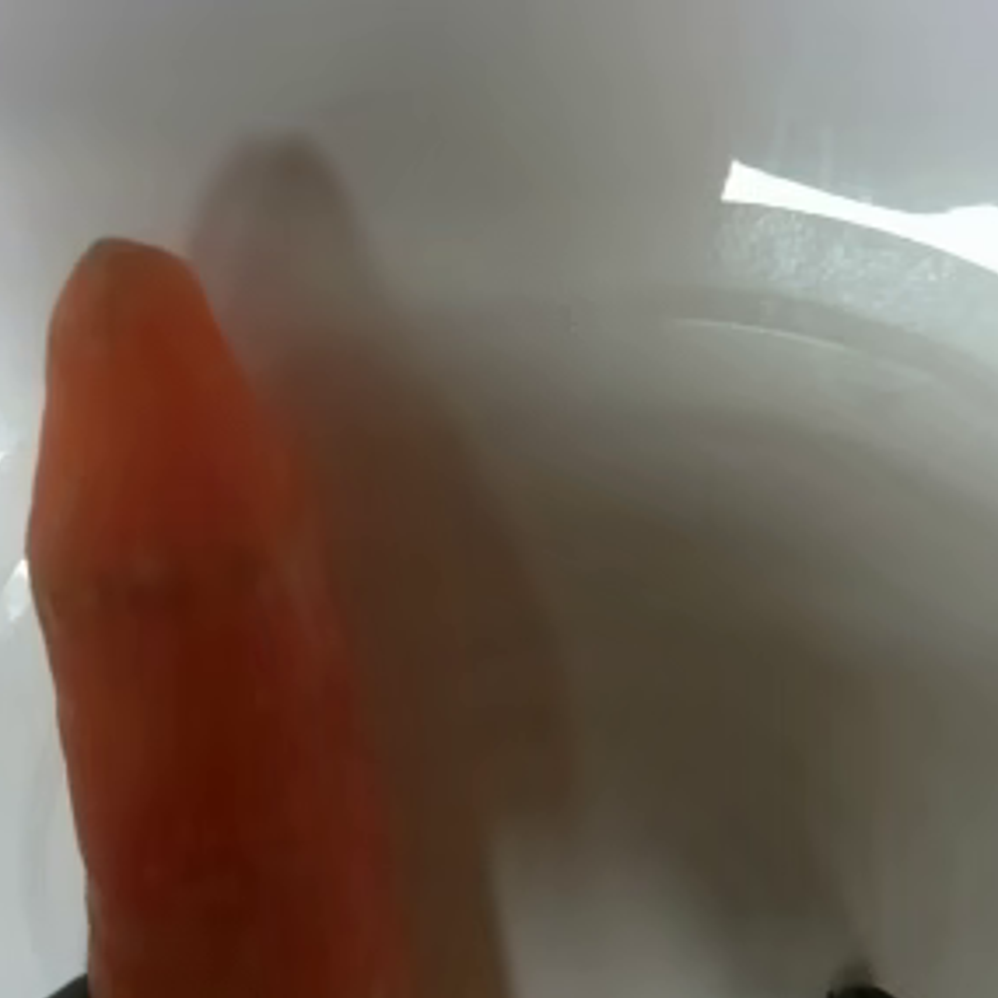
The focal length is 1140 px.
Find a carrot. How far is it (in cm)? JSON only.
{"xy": [250, 992], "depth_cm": 7.2}
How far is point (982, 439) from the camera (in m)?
0.071
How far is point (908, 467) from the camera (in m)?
0.072
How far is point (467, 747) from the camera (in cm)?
8.0
